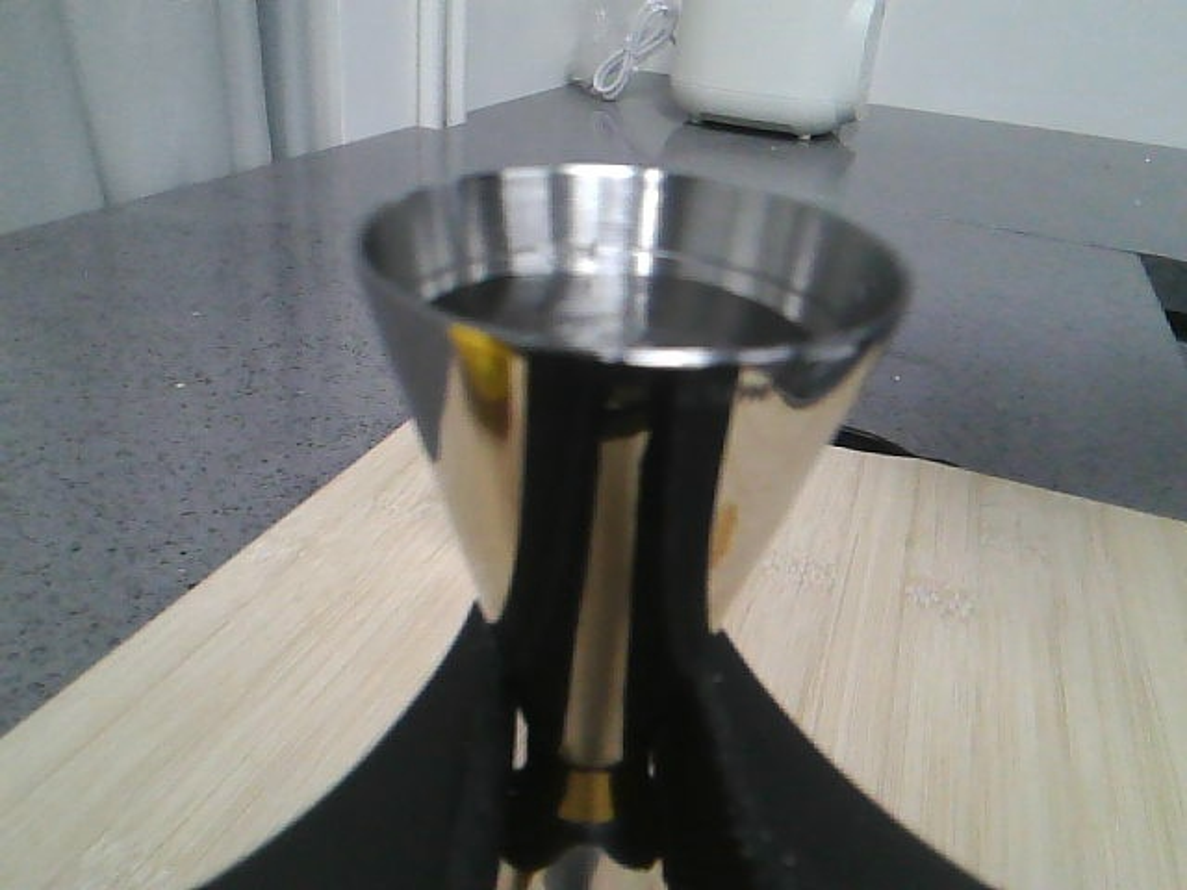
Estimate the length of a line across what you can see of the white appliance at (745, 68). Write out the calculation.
Actual size ≈ 20.6 cm
Edges: (674, 68), (870, 68)
Size in pixels = 870 − 674 = 196 px
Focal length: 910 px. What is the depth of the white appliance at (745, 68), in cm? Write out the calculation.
Distance = focal length × actual size ÷ size in pixels = 910 × 20.6 ÷ 196 = 95.6 cm
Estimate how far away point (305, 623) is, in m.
0.23
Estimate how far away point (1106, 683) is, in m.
0.24
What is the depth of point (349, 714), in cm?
21.1
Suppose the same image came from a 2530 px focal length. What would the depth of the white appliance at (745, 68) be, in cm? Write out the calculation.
Distance = focal length × actual size ÷ size in pixels = 2530 × 20.6 ÷ 196 = 265.9 cm
